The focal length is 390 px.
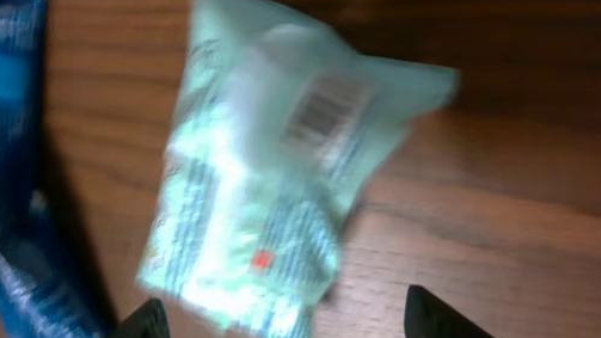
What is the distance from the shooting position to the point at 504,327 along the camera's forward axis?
140 millimetres

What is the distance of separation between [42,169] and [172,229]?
0.100 meters

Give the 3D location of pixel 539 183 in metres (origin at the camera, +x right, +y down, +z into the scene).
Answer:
(0.075, 0.005, 0.125)

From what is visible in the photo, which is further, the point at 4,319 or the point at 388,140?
the point at 4,319

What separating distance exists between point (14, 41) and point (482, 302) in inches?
8.00

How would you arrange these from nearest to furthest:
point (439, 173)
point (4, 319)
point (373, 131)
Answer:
point (373, 131) → point (439, 173) → point (4, 319)

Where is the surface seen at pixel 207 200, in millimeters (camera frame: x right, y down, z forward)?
(-30, 10, 122)

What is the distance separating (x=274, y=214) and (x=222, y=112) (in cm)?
3.4

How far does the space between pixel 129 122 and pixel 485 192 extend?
13.9cm

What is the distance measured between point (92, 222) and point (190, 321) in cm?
6.7

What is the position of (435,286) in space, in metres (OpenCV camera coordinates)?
(0.049, 0.043, 0.143)

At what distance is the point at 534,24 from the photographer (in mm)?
116

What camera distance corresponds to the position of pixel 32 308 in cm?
16.4

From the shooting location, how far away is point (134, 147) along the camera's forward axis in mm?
163

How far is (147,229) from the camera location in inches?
6.77

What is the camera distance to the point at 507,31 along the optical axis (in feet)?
0.386

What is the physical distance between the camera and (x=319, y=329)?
161 mm

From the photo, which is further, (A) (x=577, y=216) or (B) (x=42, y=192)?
(B) (x=42, y=192)

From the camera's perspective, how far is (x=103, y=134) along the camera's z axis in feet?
0.544

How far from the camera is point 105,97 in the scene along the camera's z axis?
0.527 feet

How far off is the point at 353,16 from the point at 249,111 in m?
0.049

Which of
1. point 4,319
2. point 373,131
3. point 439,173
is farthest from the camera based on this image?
point 4,319
